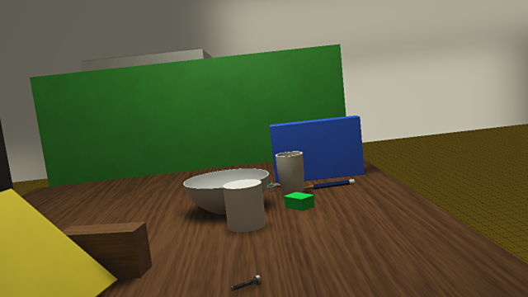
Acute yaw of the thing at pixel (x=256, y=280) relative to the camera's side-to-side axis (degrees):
29
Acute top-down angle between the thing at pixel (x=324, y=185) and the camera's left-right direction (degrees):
6
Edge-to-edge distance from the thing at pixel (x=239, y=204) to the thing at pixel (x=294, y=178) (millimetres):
118
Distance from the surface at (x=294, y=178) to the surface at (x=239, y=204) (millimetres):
177
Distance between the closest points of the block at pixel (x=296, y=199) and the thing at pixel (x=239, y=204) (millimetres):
65
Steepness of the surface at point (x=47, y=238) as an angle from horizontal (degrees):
43
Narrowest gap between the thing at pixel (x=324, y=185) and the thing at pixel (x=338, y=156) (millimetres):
64
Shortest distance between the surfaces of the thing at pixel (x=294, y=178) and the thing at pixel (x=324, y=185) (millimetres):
12
